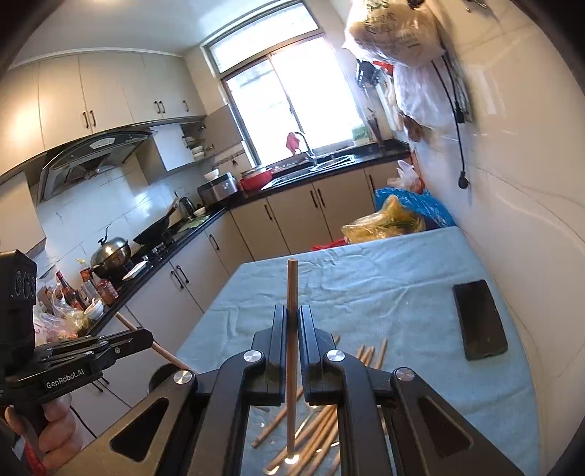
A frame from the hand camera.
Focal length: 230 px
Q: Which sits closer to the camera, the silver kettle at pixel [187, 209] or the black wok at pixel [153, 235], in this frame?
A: the black wok
